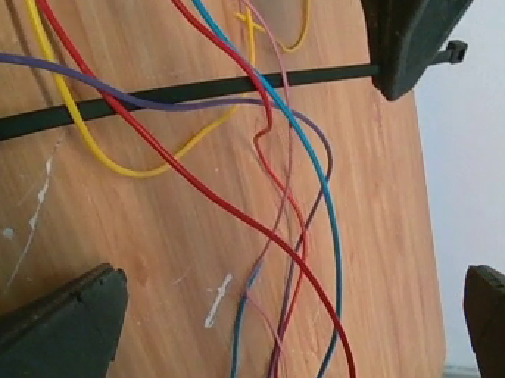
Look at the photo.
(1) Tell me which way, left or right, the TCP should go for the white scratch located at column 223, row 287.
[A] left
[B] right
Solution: A
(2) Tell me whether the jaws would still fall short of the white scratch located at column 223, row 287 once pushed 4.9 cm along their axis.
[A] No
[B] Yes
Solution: A
